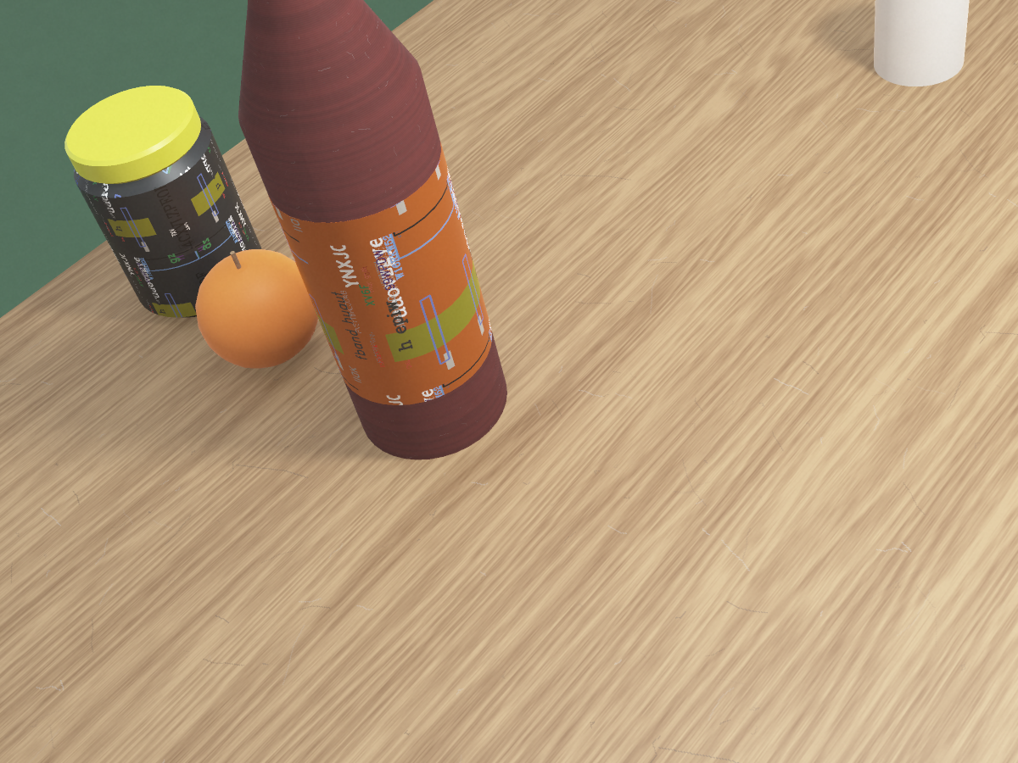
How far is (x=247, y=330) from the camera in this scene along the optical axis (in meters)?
0.634

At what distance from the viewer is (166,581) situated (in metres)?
0.585

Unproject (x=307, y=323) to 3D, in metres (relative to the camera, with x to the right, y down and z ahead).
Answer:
(-0.105, -0.030, 0.651)

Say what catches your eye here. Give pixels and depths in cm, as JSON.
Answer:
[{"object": "jar", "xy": [159, 193], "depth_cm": 64.9}]

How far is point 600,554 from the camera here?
1.803 ft

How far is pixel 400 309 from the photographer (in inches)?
21.15

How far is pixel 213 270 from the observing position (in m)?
0.651

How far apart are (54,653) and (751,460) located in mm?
330

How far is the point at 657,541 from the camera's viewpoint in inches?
21.60

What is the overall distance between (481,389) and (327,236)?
0.404 feet

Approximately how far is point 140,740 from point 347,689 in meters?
0.091

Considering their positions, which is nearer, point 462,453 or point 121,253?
point 462,453

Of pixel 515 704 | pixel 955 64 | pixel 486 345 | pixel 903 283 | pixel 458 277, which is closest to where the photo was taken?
pixel 515 704

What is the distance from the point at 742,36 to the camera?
810mm

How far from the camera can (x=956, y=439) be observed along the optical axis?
0.557m

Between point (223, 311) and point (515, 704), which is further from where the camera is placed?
point (223, 311)

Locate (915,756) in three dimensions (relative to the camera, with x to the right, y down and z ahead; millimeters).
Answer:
(150, 139, 461)

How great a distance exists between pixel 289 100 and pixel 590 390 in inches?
8.76
